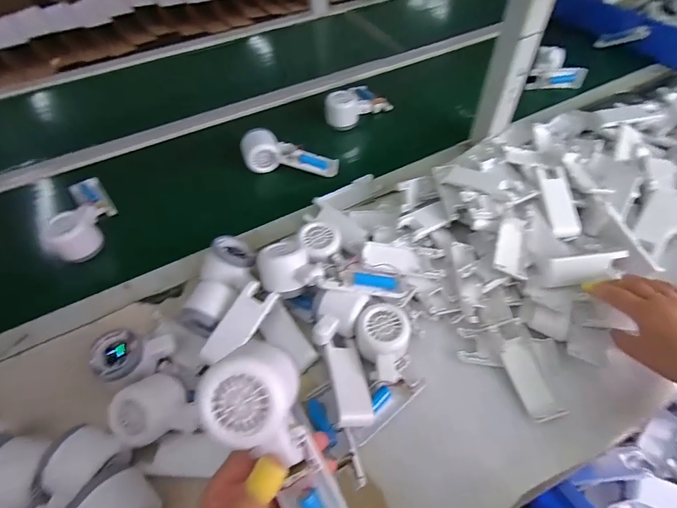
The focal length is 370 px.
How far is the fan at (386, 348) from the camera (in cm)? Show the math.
Edges: (384, 303), (384, 383)
Real span ≈ 9.0 cm
Span in the image = 383 - 303 = 80 px
Depth = focal length × real span / span in the image = 370 × 9.0 / 80 = 41.6 cm
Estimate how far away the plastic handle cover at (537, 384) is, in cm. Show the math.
Edges: (510, 339), (550, 420)
Real span ≈ 10.0 cm
Span in the image = √((550 - 510)² + (420 - 339)²) = 90 px
Depth = focal length × real span / span in the image = 370 × 10.0 / 90 = 41.1 cm
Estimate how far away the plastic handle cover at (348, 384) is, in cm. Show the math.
Edges: (332, 341), (350, 427)
Real span ≈ 9.6 cm
Span in the image = √((350 - 332)² + (427 - 341)²) = 88 px
Depth = focal length × real span / span in the image = 370 × 9.6 / 88 = 40.4 cm
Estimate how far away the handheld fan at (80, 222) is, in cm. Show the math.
Edges: (98, 178), (49, 253)
Real span ≈ 13.6 cm
Span in the image = √((98 - 49)² + (253 - 178)²) = 90 px
Depth = focal length × real span / span in the image = 370 × 13.6 / 90 = 55.9 cm
